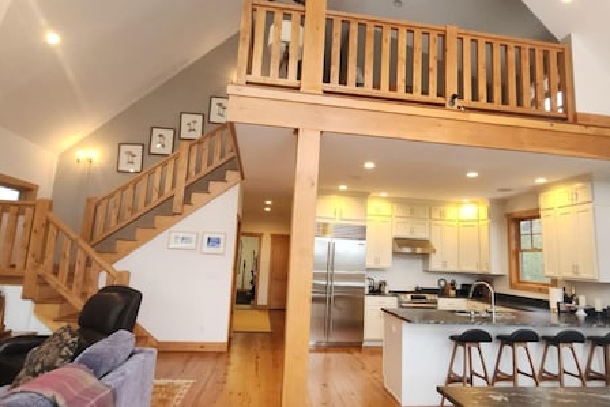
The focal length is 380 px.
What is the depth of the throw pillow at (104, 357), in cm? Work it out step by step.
Edges: (79, 364), (130, 331)
True size: about 32.0 cm
Size in the image = sqrt((130 - 79)^2 + (364 - 331)^2) = 61 px
Depth = focal length * true size / size in the image = 380 * 32.0 / 61 = 199.3 cm
